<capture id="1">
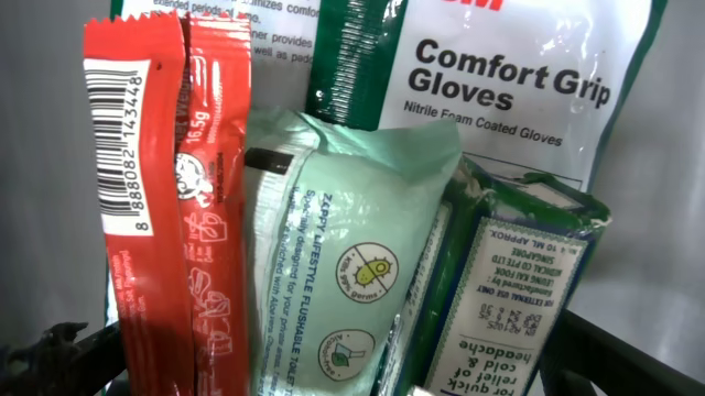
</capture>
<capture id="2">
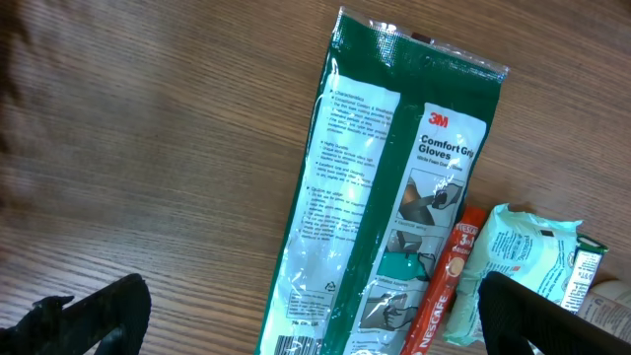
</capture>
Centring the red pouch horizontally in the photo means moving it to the left.
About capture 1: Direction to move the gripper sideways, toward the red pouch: left.
